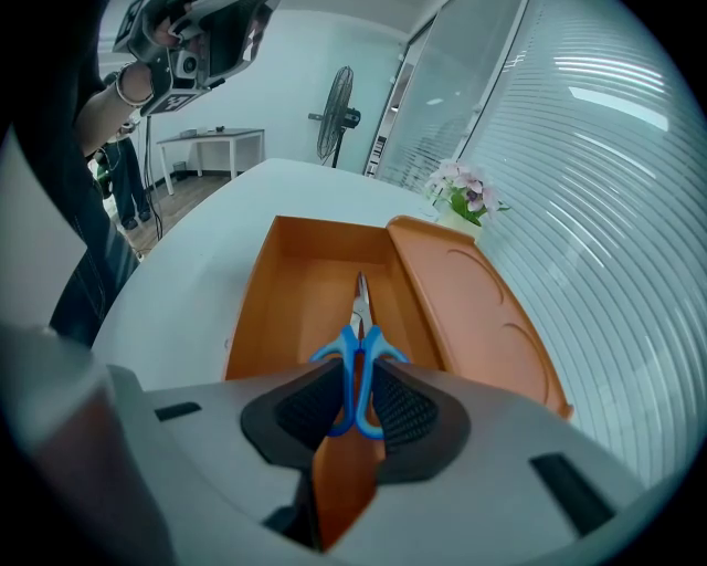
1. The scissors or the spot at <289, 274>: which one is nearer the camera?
scissors
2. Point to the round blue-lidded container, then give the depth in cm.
no round blue-lidded container in this image
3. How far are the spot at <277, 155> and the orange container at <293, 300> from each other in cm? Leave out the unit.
267
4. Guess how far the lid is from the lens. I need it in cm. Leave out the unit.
14
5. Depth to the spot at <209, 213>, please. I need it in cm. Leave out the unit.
20
